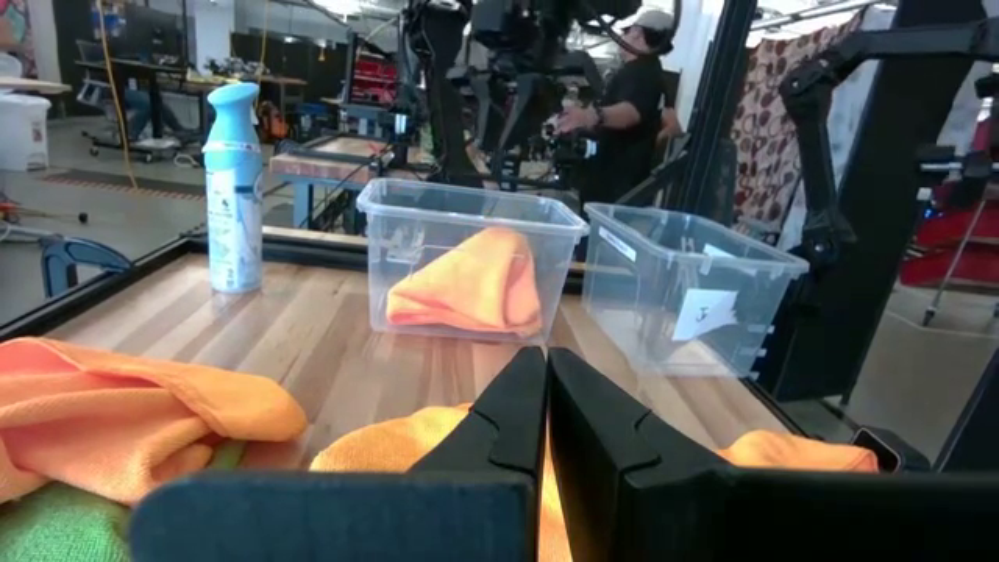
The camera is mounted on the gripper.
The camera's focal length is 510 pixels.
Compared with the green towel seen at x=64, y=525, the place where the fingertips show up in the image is higher.
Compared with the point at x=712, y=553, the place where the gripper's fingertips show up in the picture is higher.
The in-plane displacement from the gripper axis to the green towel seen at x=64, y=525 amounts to 22.8 centimetres left and 14.1 centimetres down.
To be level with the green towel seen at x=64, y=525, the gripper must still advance 9.6 centimetres.
